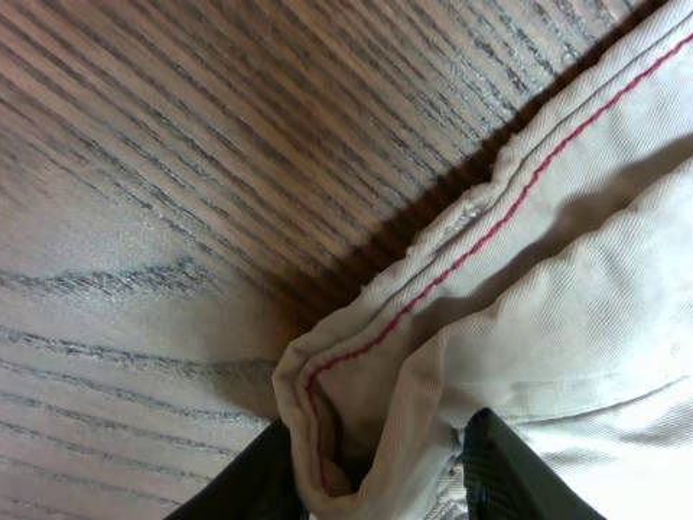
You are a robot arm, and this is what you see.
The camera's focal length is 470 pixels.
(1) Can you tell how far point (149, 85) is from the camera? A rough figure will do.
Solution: Around 71 mm.
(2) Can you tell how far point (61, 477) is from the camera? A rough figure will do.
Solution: Around 101 mm.
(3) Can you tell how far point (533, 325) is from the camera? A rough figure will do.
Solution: Around 79 mm.
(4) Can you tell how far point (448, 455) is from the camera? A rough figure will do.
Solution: Around 91 mm.
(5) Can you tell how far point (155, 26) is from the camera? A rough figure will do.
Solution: Around 68 mm.
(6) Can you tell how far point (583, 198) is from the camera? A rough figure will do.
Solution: Around 75 mm.
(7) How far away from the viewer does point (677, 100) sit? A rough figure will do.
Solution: Around 69 mm.
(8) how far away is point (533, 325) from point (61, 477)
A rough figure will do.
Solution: Around 99 mm.
